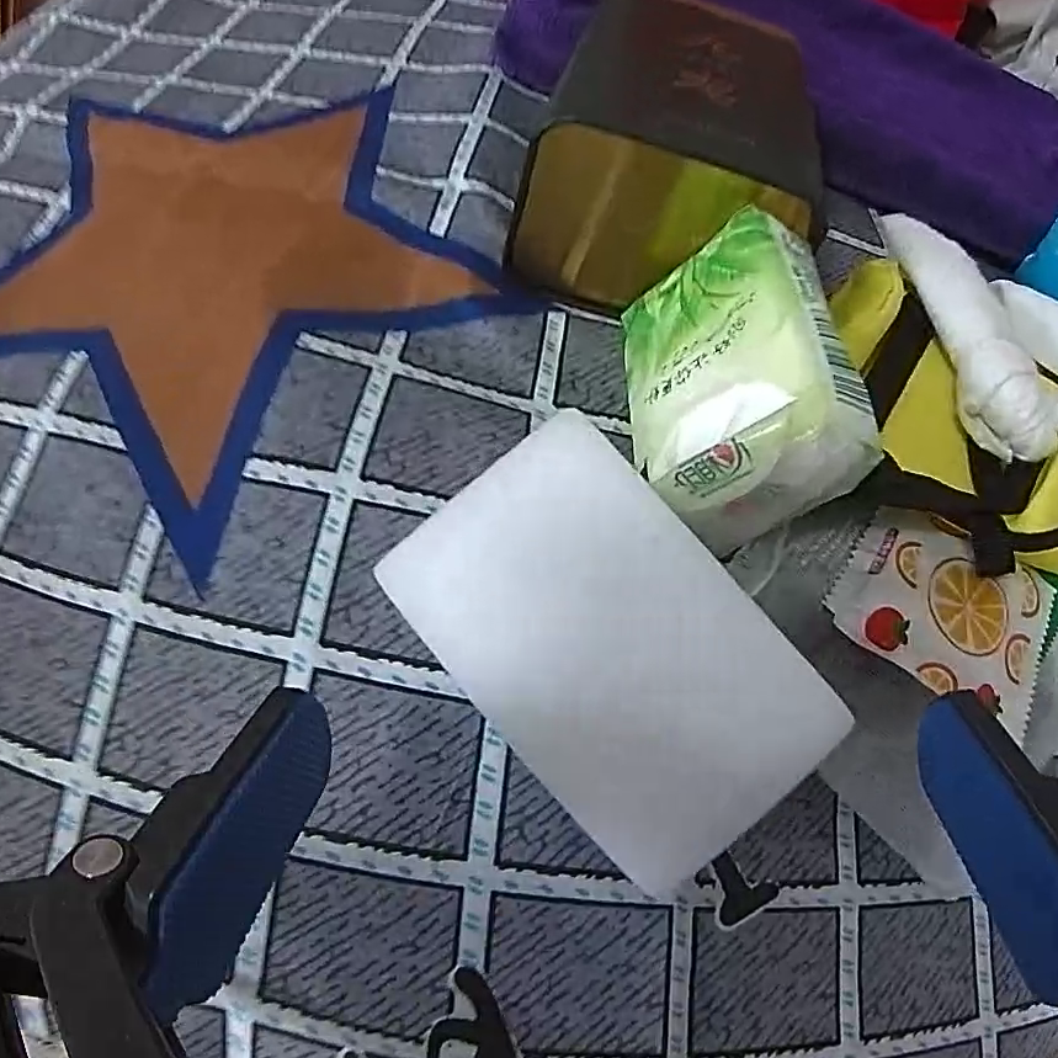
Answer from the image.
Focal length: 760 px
Q: What distance is the brown star @ (197, 244) from the camera at? Tell me briefly.
A: About 18.9 cm.
Q: i wonder if the white sponge block @ (580, 617) is wider than 8 cm
A: nope
Q: What is the longest measurement of the white sponge block @ (580, 617)? Tell me briefly.
A: I'd say 7.8 cm.
Q: I want to know how far the white sponge block @ (580, 617) is from the camera. Tell me briefly.
A: That's 12.8 cm.
